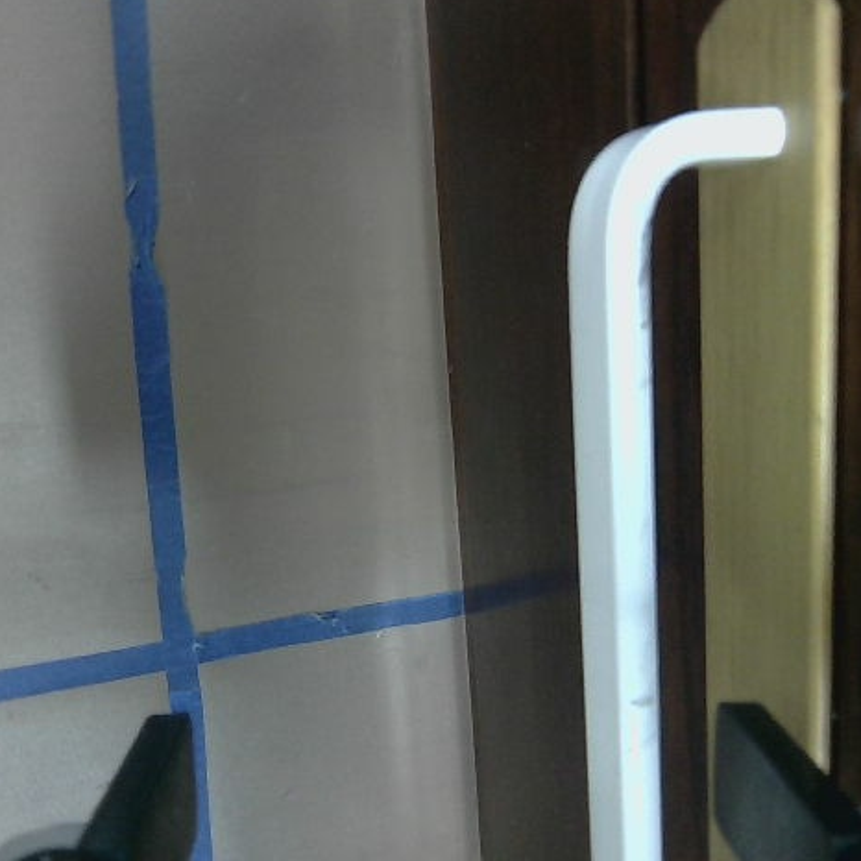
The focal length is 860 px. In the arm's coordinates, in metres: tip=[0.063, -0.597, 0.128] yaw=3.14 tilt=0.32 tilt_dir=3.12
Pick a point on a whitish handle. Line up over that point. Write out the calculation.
Whitish handle: pixel (621, 187)
Where the gripper would land: (297, 550)
Gap right in the picture ≈ 0.018 m
Gap up in the picture ≈ 0.095 m
Picture right, in the arm's axes = (cos(yaw), sin(yaw)) = (cos(3.14), sin(3.14)) = (-1.000, 0.002)
Picture up, in the arm's axes = (-sin(yaw), cos(yaw)) = (-0.002, -1.000)
Move = gap right × picture right + gap up × picture up = 0.018 × (-1.000, 0.002) + 0.095 × (-0.002, -1.000) = (-0.018, -0.095) m
New position = tip + move = (0.063, -0.597) + (-0.018, -0.095) = (0.045, -0.692) m
Distance to move = √((-0.018)² + (-0.095)²) = 0.097 m
Lined up to begin with (within 0.02 m)? 0.097 ≥ 0.02, so no
